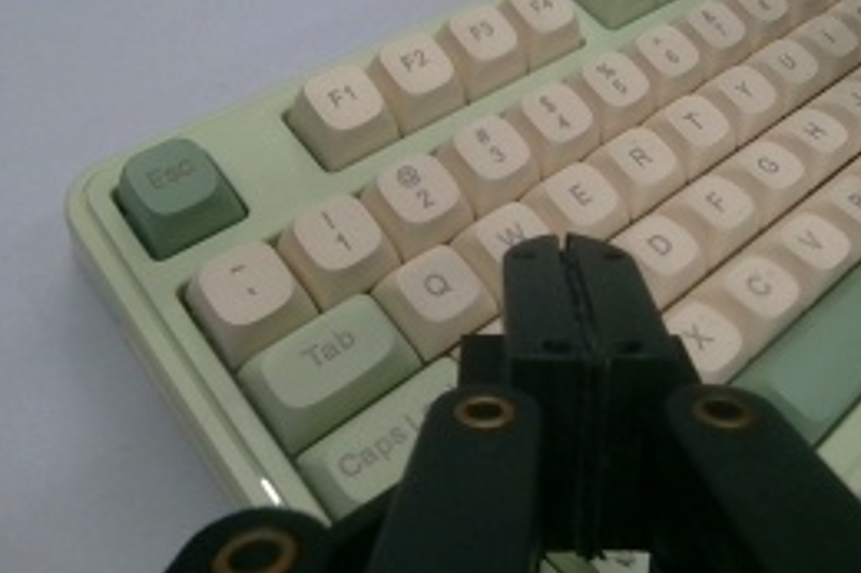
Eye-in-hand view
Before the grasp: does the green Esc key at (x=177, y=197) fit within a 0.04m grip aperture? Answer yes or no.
yes
